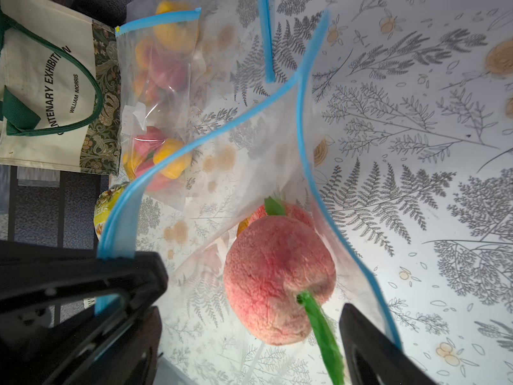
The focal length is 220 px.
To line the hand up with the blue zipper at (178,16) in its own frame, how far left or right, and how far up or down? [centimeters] The sideways and vertical offset from the gripper's axis to the blue zipper at (178,16) is 10.8 centimeters to the left and 16.5 centimeters up.
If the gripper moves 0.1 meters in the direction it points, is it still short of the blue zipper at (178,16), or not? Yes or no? Yes.
